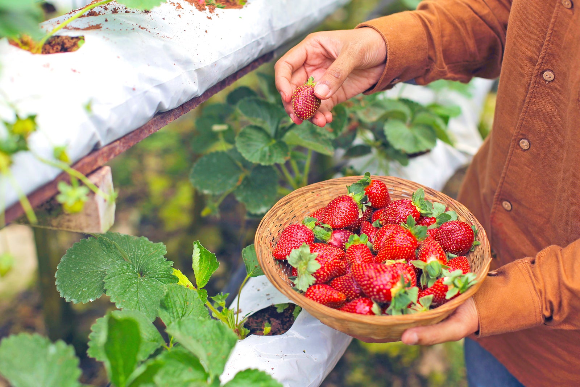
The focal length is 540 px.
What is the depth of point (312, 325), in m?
0.619
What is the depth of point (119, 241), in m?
0.588
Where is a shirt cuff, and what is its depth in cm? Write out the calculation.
Position in the image: (400, 48)
Endpoints: (400, 81), (401, 12)
Apparent size = √((401 - 400)² + (81 - 12)²) = 69 px
Actual size ≈ 8.7 cm
Depth = focal length × actual size / apparent size = 540 × 8.7 / 69 = 68.1 cm
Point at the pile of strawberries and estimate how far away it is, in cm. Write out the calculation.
Position in the image: (378, 253)
Endpoints: (272, 251), (472, 249)
Apparent size = √((472 - 272)² + (251 - 249)²) = 200 px
Actual size ≈ 20.5 cm
Depth = focal length × actual size / apparent size = 540 × 20.5 / 200 = 55.4 cm
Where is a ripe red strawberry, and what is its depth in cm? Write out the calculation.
Position in the image: (381, 279)
Endpoints: (352, 275), (415, 282)
Apparent size = √((415 - 352)² + (282 - 275)²) = 63 px
Actual size ≈ 5.9 cm
Depth = focal length × actual size / apparent size = 540 × 5.9 / 63 = 50.6 cm
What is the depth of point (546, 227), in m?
0.622
